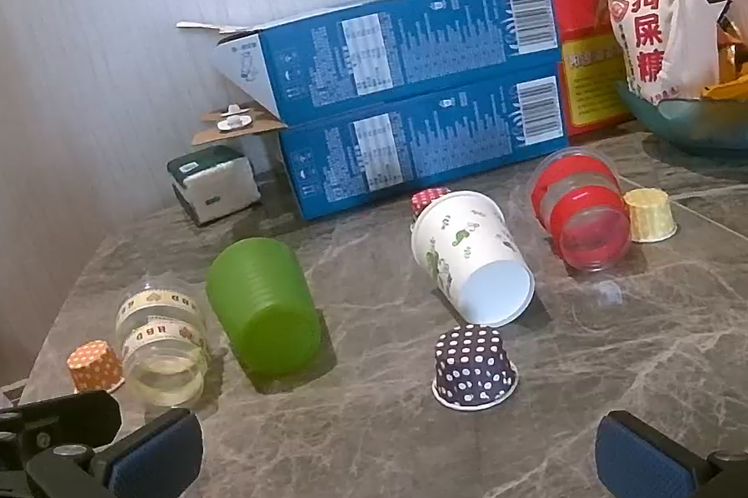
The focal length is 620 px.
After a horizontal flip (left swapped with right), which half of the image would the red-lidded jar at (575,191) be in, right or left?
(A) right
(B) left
(B)
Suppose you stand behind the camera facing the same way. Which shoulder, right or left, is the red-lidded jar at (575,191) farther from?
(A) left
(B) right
(A)
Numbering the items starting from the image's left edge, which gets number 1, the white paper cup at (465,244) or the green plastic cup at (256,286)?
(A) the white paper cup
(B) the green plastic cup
(B)
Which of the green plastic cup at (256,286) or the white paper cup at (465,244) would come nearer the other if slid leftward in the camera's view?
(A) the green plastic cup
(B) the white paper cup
(B)
